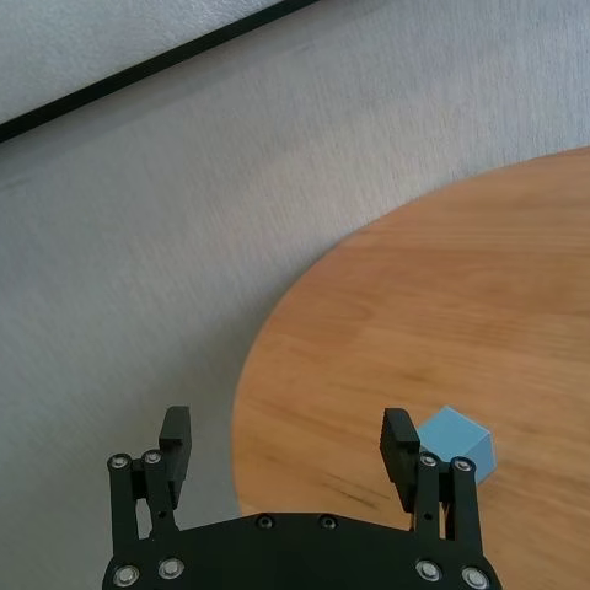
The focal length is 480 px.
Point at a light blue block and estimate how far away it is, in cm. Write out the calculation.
Position in the image: (449, 433)
Endpoints: (427, 420), (495, 465)
Span in the image = √((495 - 427)² + (465 - 420)²) = 82 px
Physical span ≈ 4.3 cm
Depth = focal length × physical span / span in the image = 480 × 4.3 / 82 = 25.2 cm
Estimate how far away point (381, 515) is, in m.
0.27
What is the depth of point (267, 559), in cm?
9.8
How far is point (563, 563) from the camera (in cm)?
21.9
